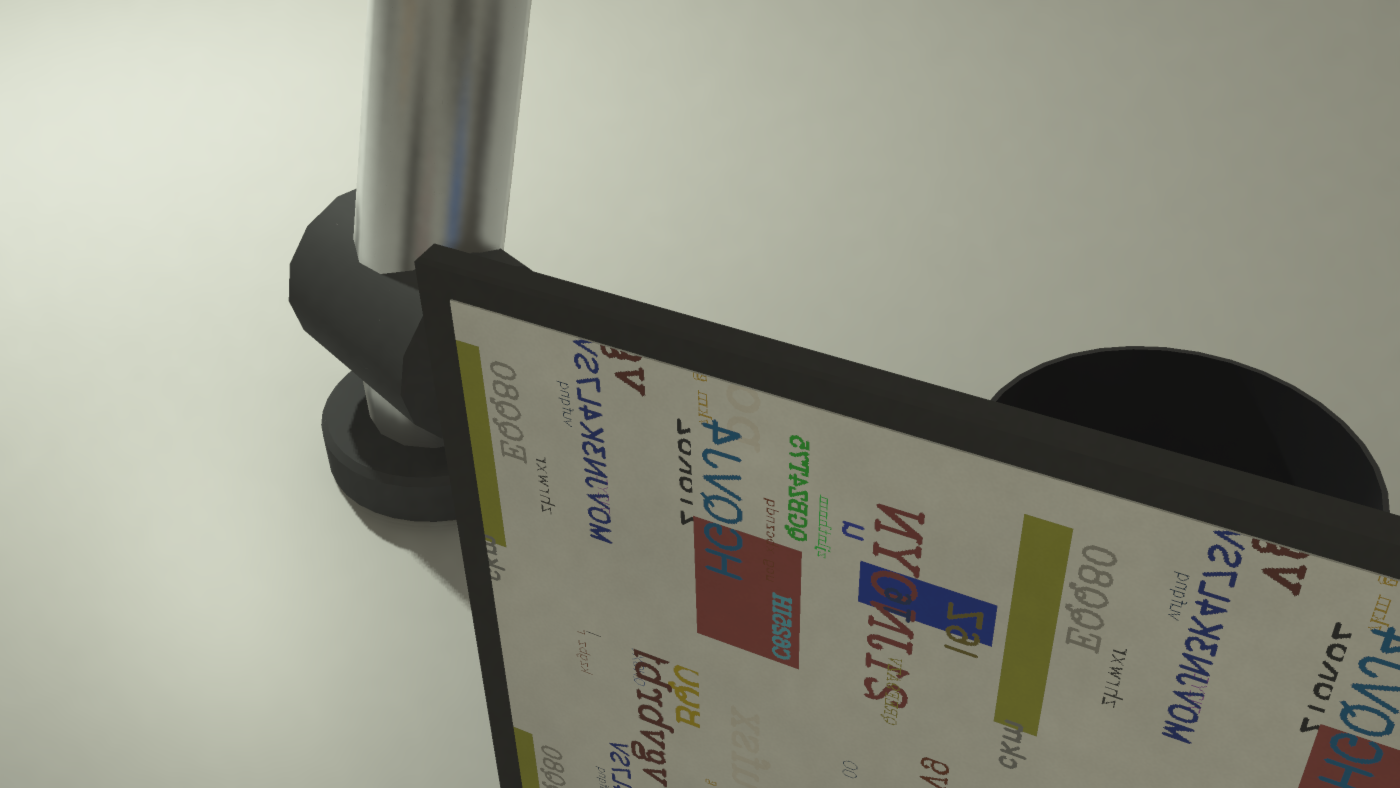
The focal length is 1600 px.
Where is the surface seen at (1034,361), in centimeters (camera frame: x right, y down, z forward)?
(21.7, -2.1, 103.7)

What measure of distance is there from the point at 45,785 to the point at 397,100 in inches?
15.14

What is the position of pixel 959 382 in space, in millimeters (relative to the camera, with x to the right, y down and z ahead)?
(166, -7, 1022)

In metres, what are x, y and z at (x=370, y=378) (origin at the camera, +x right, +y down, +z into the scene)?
(-0.183, -0.009, 0.886)

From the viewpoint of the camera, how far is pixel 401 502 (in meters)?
0.920

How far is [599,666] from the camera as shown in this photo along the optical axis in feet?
1.410

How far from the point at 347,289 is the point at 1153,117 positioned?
701 mm

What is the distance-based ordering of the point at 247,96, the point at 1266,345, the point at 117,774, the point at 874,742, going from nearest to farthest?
the point at 874,742 < the point at 117,774 < the point at 1266,345 < the point at 247,96

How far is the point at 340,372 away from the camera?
1.044 meters

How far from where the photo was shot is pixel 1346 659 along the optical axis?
0.312 meters

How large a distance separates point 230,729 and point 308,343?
324 mm

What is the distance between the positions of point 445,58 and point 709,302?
33.9cm

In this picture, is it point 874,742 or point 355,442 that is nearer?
point 874,742

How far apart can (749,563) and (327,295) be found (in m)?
0.564

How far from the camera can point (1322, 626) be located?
310 mm

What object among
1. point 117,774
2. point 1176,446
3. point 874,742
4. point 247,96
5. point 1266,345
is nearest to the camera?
point 874,742

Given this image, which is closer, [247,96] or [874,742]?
[874,742]

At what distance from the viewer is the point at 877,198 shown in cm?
119.1

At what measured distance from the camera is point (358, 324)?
871 millimetres

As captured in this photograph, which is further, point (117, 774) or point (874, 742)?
point (117, 774)

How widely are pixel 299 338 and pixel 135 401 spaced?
0.370ft

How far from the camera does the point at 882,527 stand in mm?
349

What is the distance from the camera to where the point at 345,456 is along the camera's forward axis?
0.928m
